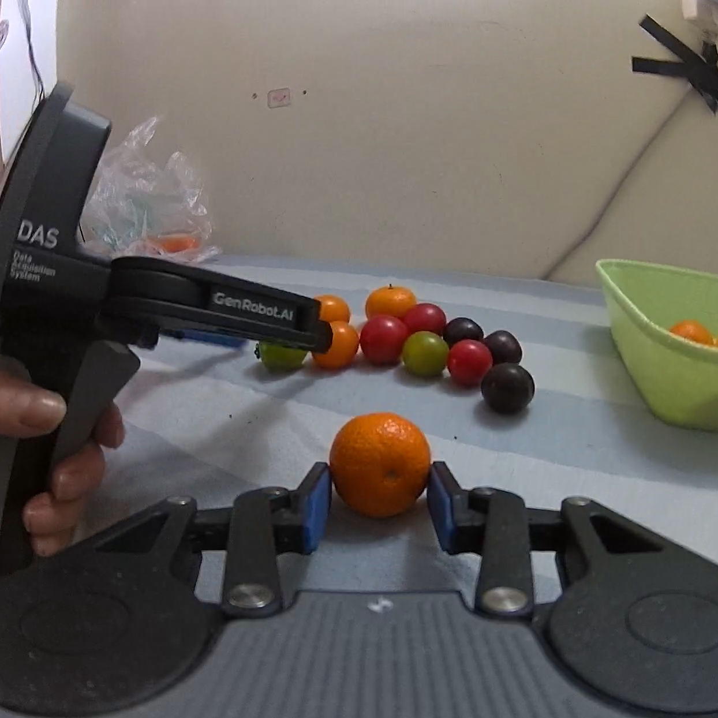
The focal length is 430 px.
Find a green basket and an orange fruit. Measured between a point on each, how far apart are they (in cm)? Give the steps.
Green basket: pixel (691, 384), depth ~ 17.2 cm
Orange fruit: pixel (380, 454), depth ~ 13.0 cm
Offset across the image ~ 15.4 cm
Depth offset = 17.2 - 13.0 = 4.2 cm
Total distance = sqrt(offset across the image**2 + depth offset**2) = sqrt(15.4**2 + 4.2**2) = 16.0 cm
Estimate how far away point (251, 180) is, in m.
0.53
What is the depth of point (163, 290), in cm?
12.5
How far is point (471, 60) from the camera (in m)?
0.36
